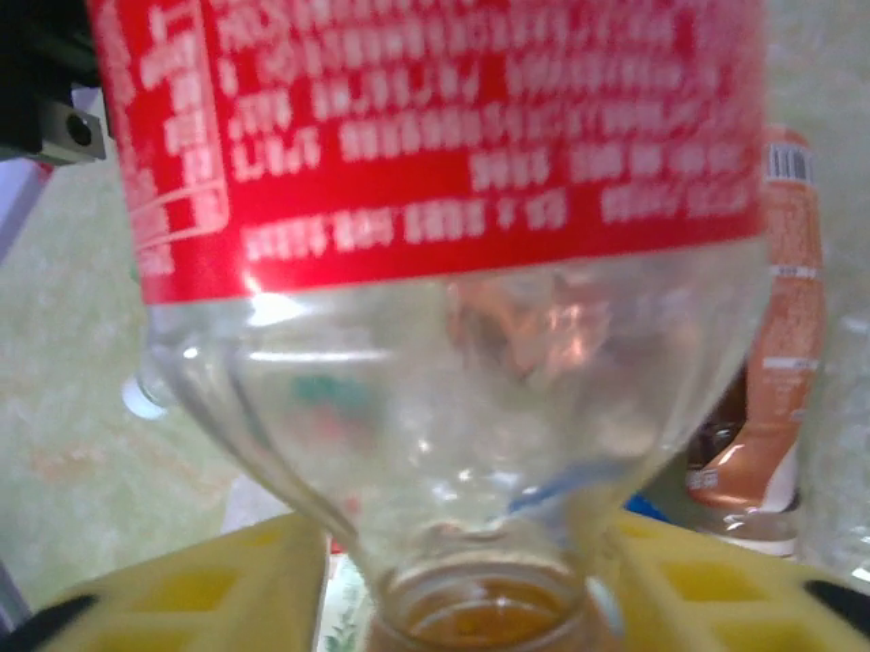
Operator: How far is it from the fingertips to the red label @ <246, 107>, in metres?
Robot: I estimate 0.074 m.
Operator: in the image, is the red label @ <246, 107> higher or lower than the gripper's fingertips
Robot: The red label @ <246, 107> is higher in the image.
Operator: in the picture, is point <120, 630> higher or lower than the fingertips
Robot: In the picture, point <120, 630> appears lower than the fingertips.
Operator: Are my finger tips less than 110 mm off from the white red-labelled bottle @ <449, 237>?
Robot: Yes.
